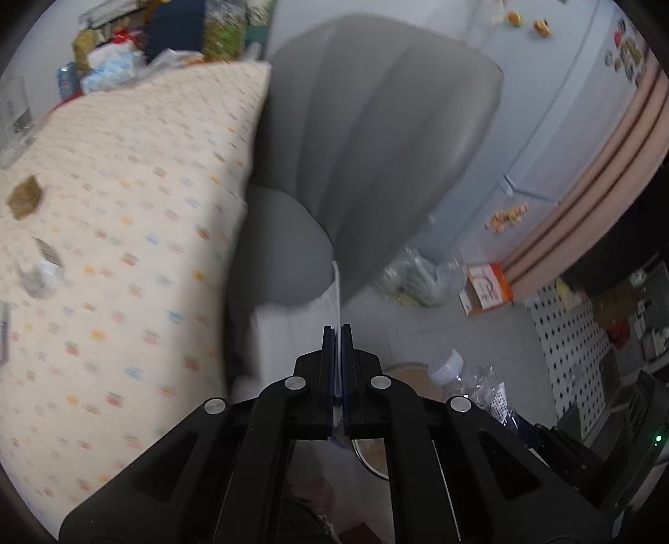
camera to the spot at pixel (511,265) distance pls
Measure in cm. No need to be exact. Number only.

107

Which object lies further away from the lens, the spot at pixel (215,203) or the spot at pixel (435,76)?

spot at pixel (435,76)

distance camera the spot at pixel (269,251)
Measure in cm. No need to be exact. Number only.

50

distance from the spot at pixel (215,203) to the spot at pixel (476,356)? Measure in cm. No need to be exact. Number only.

112

